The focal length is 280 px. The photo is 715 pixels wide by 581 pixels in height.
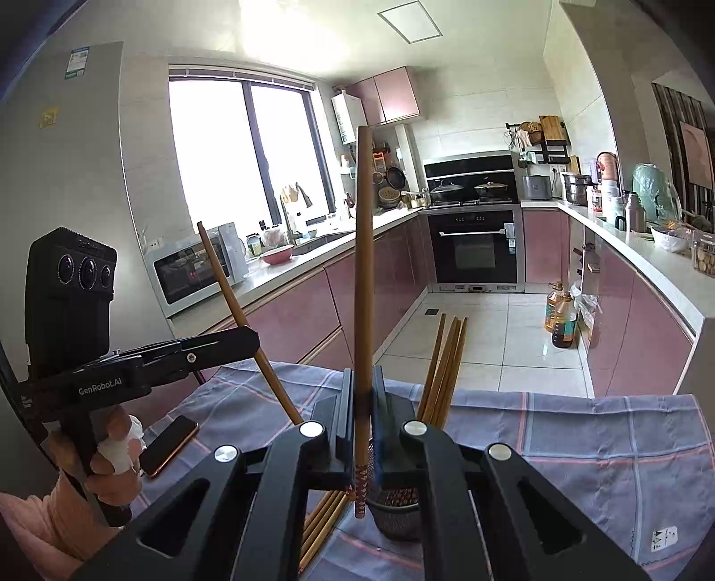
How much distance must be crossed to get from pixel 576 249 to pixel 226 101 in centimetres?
257.6

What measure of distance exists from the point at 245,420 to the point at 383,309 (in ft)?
4.674

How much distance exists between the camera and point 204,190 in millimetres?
1313

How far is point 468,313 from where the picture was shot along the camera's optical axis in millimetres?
2040

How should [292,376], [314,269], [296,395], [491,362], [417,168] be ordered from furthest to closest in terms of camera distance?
[417,168], [491,362], [314,269], [292,376], [296,395]

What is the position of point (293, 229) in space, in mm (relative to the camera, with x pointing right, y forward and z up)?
(-430, 1713, 527)

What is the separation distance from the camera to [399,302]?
2.007 meters

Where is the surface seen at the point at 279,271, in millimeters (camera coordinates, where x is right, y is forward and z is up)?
(-326, 1075, 154)

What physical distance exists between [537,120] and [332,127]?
1.960 meters

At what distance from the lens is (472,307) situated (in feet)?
6.910

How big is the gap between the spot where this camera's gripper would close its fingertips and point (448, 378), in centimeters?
11.2

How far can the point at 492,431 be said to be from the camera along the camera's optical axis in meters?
0.291

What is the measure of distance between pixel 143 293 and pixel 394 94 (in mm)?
2677

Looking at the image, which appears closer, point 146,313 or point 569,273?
point 146,313

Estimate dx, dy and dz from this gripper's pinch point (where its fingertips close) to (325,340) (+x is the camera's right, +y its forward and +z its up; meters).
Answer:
(-0.157, 1.139, -0.108)

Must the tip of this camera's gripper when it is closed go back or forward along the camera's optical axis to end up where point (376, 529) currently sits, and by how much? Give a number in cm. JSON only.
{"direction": "forward", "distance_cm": 9.0}

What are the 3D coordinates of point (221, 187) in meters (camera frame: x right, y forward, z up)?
(-0.851, 1.418, 0.754)

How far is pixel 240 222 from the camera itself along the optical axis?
5.145 ft

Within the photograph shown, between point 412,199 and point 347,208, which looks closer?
point 347,208

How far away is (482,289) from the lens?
7.463ft

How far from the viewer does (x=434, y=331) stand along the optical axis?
1.929m

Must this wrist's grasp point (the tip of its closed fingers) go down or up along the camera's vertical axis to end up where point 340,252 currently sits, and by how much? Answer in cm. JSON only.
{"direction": "up", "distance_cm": 32.0}

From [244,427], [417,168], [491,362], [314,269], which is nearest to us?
[244,427]

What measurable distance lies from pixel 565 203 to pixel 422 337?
4.943 ft

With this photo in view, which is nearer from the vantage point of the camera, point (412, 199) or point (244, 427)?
point (244, 427)

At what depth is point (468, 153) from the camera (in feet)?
7.042

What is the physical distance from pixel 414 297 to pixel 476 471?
2.259m
